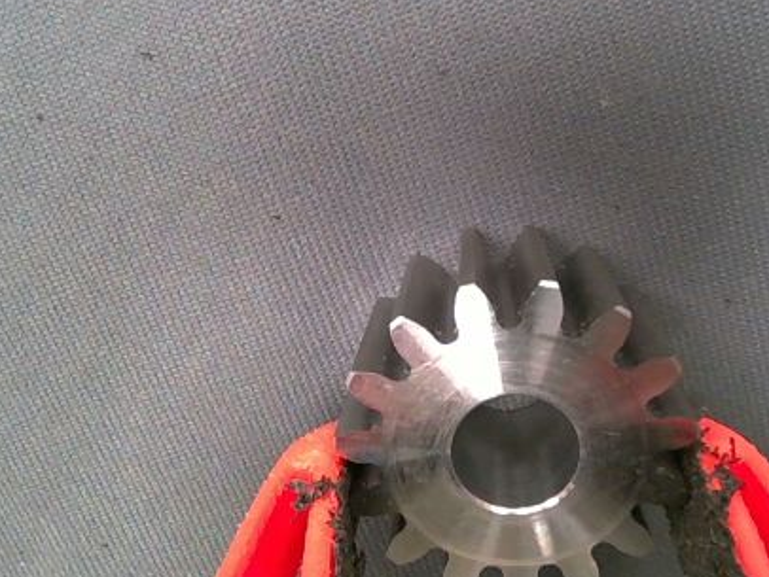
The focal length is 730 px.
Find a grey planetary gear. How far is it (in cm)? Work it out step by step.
Position in the image: (502, 424)
Opposite edges: (359, 352), (647, 474)
Size in pixels = sqrt((647 - 359)^2 + (474 - 352)^2) = 313 px
Actual size: about 3.6 cm
Depth = focal length * actual size / size in pixels = 730 * 3.6 / 313 = 8.4 cm
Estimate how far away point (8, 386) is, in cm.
10.7
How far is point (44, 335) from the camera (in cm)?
10.5
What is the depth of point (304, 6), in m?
0.092
